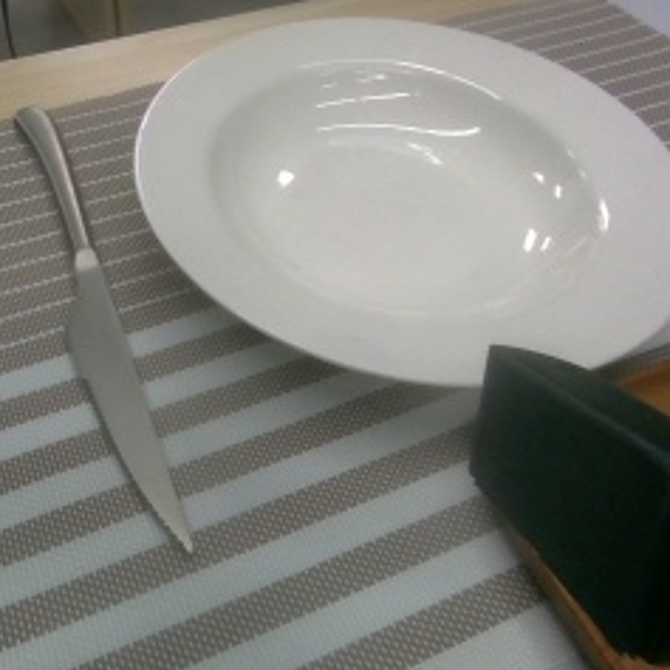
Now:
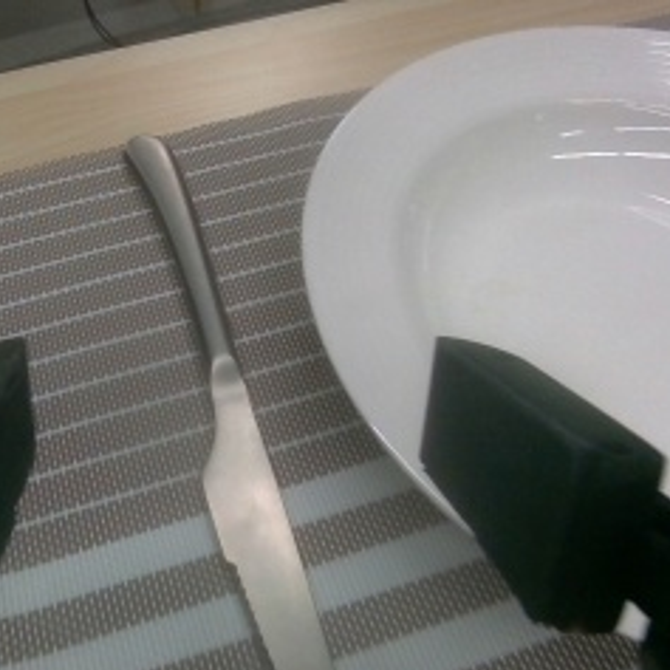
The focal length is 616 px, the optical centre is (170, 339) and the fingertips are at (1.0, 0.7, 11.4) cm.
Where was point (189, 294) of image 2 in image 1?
[61, 211]
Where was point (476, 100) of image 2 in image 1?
[259, 69]
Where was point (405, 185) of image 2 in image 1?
[213, 126]
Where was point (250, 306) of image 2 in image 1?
[109, 220]
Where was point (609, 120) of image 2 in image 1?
[346, 76]
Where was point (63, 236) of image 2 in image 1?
out of view
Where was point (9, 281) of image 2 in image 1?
out of view
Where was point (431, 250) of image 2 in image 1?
[238, 173]
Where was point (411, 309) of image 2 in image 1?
[221, 211]
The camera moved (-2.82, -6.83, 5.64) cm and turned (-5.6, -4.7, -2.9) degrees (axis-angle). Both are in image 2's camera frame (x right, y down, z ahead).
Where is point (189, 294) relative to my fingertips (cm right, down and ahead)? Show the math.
In image 1: (61, 211)
Lens distortion: small
Without the rotation = (61, 211) rotated by (5.6, 4.7, 2.9) degrees = (119, 144)
Disparity in y = 144 - 294 = -150 px
Pixels from centre = 144 - 339 = -195 px
Depth = (focal length × move down - pixels from centre × move ahead) / disparity = (616 × (-6.83) - (-195) × 5.64) / (-150) = (-4207.28 - (-1099.8)) / (-150) = -3107.48 / (-150) = 20.7 cm
Right of the camera = (x - centre x) × depth / focal length = (189 - 170) × 20.7 / 616 = 0.6 cm
Down from the camera = (y - centre y) × depth / focal length = (294 - 339) × 20.7 / 616 = -1.5 cm
Offset = (right, down, depth) - fingertips = (0.6, -1.5, 20.7) - (1.0, 0.7, 11.4) = (-0.4, -2.2, 9.3) cm
If I closed now, would that point be between the fingertips? no
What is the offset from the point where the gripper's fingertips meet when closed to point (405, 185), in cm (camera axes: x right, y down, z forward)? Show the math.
In image 1: (213, 126)
Lens distortion: small
Without the rotation = (213, 126) rotated by (5.6, 4.7, 2.9) degrees = (280, 57)
Disparity in y = 57 - 185 = -128 px
Pixels from centre = 57 - 339 = -282 px
Depth = (focal length × move down - pixels from centre × move ahead) / disparity = (616 × (-6.83) - (-282) × 5.64) / (-128) = (-4207.28 - (-1590.48)) / (-128) = -2616.8 / (-128) = 20.4 cm
Right of the camera = (x - centre x) × depth / focal length = (405 - 170) × 20.4 / 616 = 7.8 cm
Down from the camera = (y - centre y) × depth / focal length = (185 - 339) × 20.4 / 616 = -5.1 cm
Offset = (right, down, depth) - fingertips = (7.8, -5.1, 20.4) - (1.0, 0.7, 11.4) = (6.8, -5.8, 9.0) cm
If I closed now, would that point be between the fingertips? no
